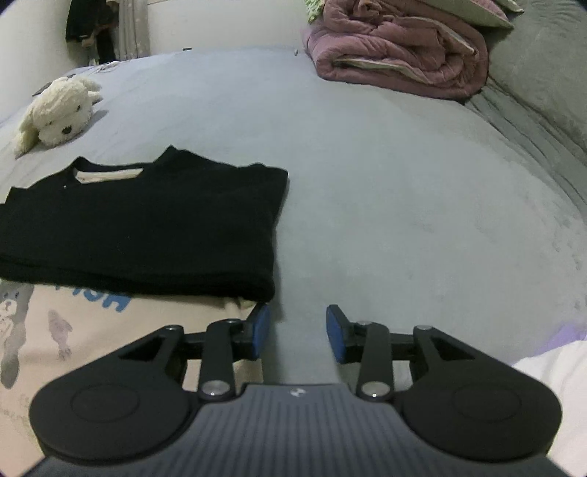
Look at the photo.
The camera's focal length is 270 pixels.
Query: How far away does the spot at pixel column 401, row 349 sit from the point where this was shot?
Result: Depth: 0.090 m.
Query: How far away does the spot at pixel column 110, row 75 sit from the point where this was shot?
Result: Depth: 0.750 m.
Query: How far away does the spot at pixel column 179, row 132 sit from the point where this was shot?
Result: Depth: 0.342 m.
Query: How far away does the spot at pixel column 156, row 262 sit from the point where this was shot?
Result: Depth: 0.172 m.
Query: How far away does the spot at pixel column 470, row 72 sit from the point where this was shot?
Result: Depth: 0.550 m.
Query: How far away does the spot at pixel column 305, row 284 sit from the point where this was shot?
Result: Depth: 0.191 m.
